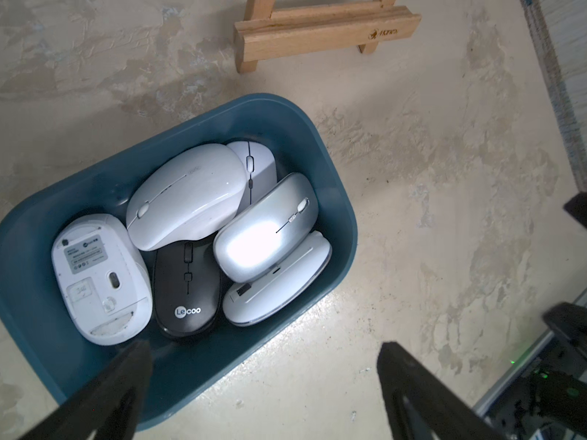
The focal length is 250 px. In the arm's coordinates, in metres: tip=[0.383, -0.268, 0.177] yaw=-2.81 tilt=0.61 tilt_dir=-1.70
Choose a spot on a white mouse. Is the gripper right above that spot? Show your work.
White mouse: pixel (185, 202)
Where the gripper would land: (225, 284)
Offset right in the image ≈ -0.034 m
Offset up in the image ≈ 0.065 m
Image right, in the arm's axes = (cos(yaw), sin(yaw)) = (cos(-2.81), sin(-2.81)) = (-0.946, -0.326)
Image up, in the arm's axes = (-sin(yaw), cos(yaw)) = (0.326, -0.946)
Move = offset right × image right + offset up × image up = -0.034 × (-0.946, -0.326) + 0.065 × (0.326, -0.946) = (0.053, -0.050) m
New position = tip + move = (0.383, -0.268) + (0.053, -0.050) = (0.436, -0.318) m
Length of the move = √(0.053² + (-0.050)²) = 0.073 m
Lined up (within 0.02 m)? 0.073 ≥ 0.02, so no
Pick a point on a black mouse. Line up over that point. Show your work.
Black mouse: pixel (189, 281)
Where the gripper would land: (225, 284)
Offset right in the image ≈ -0.030 m
Offset up in the image ≈ 0.005 m
Image right, in the arm's axes = (cos(yaw), sin(yaw)) = (cos(-2.81), sin(-2.81)) = (-0.946, -0.326)
Image up, in the arm's axes = (-sin(yaw), cos(yaw)) = (0.326, -0.946)
Move = offset right × image right + offset up × image up = -0.030 × (-0.946, -0.326) + 0.005 × (0.326, -0.946) = (0.030, 0.005) m
New position = tip + move = (0.383, -0.268) + (0.030, 0.005) = (0.413, -0.263) m
Length of the move = √(0.030² + 0.005²) = 0.030 m
Already lined up (within 0.02 m)? 0.030 ≥ 0.02, so no
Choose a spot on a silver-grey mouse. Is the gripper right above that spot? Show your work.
Silver-grey mouse: pixel (265, 233)
Where the gripper would land: (225, 284)
Offset right in the image ≈ 0.034 m
Offset up in the image ≈ 0.043 m
Image right, in the arm's axes = (cos(yaw), sin(yaw)) = (cos(-2.81), sin(-2.81)) = (-0.946, -0.326)
Image up, in the arm's axes = (-sin(yaw), cos(yaw)) = (0.326, -0.946)
Move = offset right × image right + offset up × image up = 0.034 × (-0.946, -0.326) + 0.043 × (0.326, -0.946) = (-0.018, -0.052) m
New position = tip + move = (0.383, -0.268) + (-0.018, -0.052) = (0.365, -0.320) m
Length of the move = √((-0.018)² + (-0.052)²) = 0.055 m
Lined up (within 0.02 m)? 0.055 ≥ 0.02, so no
